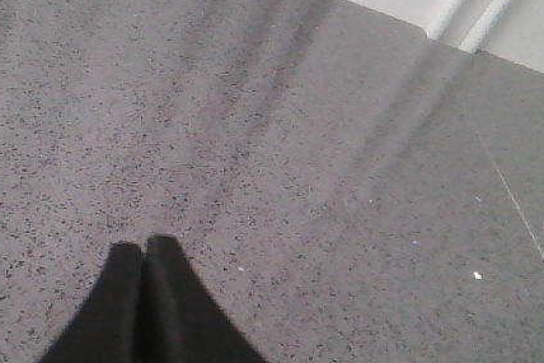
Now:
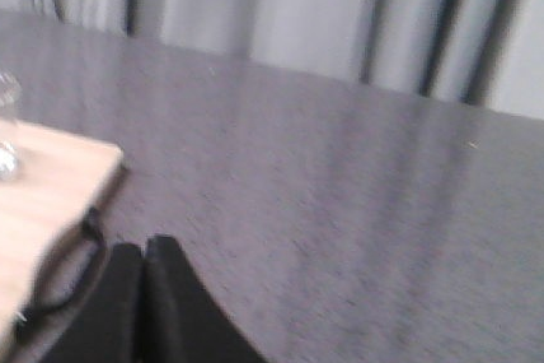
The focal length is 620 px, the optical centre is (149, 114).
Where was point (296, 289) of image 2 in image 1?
[129, 134]
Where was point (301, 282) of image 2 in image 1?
[135, 128]
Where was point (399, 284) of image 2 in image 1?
[221, 138]
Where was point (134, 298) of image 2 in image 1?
on the gripper
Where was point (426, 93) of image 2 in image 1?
out of view
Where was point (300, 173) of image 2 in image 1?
[156, 35]
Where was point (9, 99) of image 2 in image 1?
out of view
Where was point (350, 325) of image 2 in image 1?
[169, 166]
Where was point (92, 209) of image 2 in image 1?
out of view
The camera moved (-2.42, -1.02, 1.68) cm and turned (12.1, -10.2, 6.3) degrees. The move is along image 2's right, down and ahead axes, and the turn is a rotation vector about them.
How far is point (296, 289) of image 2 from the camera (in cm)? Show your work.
Match in image 1: (129, 134)
Lens distortion: small
With the camera's turn undone = (129, 134) rotated by (-12.1, 10.2, -6.3) degrees = (251, 265)
Shift in x = 251 - 296 = -45 px
Pixels from centre = 251 - 149 = 102 px
Depth = (focal length * move right - pixels from centre * move ahead) / shift = (620 * (-2.42) - 102 * 1.68) / (-45) = (-1500.4 - 171.36) / (-45) = -1671.76 / (-45) = 37.2 cm
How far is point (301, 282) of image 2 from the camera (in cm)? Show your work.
Match in image 1: (135, 128)
Lens distortion: small
With the camera's turn undone = (135, 128) rotated by (-12.1, 10.2, -6.3) degrees = (257, 258)
Shift in x = 257 - 301 = -44 px
Pixels from centre = 257 - 149 = 108 px
Depth = (focal length * move right - pixels from centre * move ahead) / shift = (620 * (-2.42) - 108 * 1.68) / (-44) = (-1500.4 - 181.44) / (-44) = -1681.84 / (-44) = 38.2 cm
